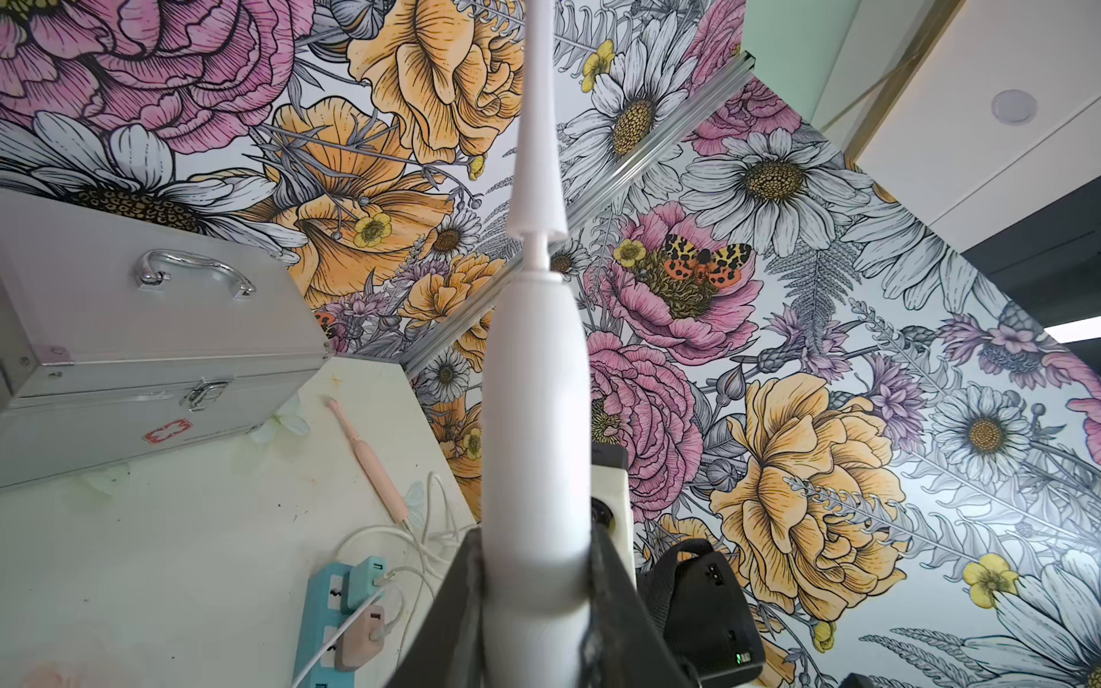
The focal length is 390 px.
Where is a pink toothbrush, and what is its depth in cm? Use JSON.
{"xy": [365, 457], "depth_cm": 62.6}
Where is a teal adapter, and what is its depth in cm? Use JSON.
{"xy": [365, 580], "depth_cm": 43.3}
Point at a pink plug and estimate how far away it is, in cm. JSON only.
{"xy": [356, 646], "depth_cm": 39.5}
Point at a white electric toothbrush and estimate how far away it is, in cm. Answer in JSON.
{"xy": [537, 445], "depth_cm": 7.5}
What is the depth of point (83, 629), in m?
0.302
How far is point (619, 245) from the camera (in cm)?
82.5
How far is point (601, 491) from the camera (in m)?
0.175
